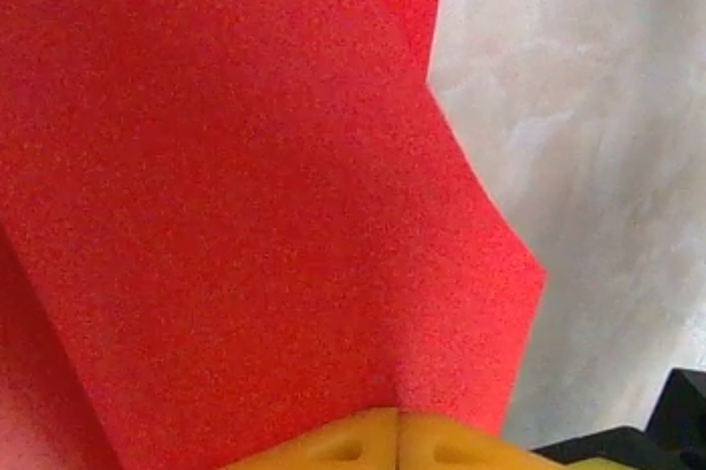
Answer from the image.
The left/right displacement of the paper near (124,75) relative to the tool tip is 0.9in left.
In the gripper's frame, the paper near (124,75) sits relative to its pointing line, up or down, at 1.9in up.
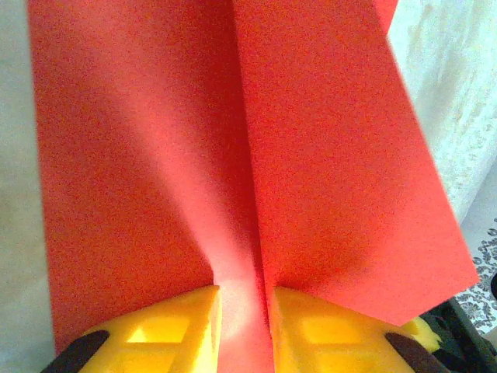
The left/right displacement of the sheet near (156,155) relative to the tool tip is 0.7in left.
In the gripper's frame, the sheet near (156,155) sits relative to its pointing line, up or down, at 2.0in up.
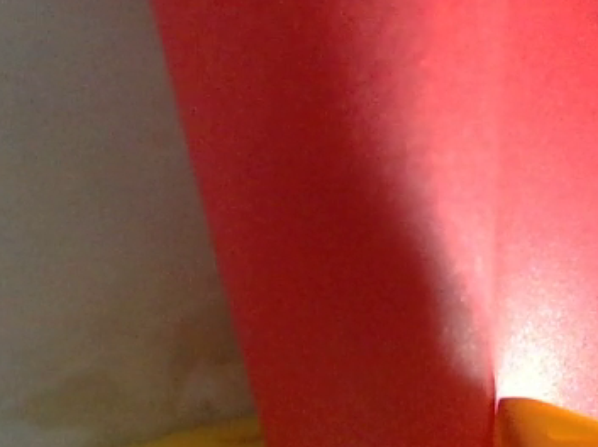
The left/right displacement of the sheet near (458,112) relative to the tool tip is 0.2in right.
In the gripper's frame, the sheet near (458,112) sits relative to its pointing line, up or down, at 1.9in up.
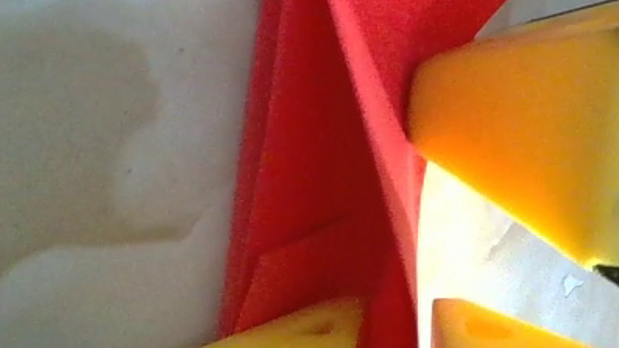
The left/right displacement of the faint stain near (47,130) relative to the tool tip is 1.4in left.
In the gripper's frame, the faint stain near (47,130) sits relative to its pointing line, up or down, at 1.7in up.
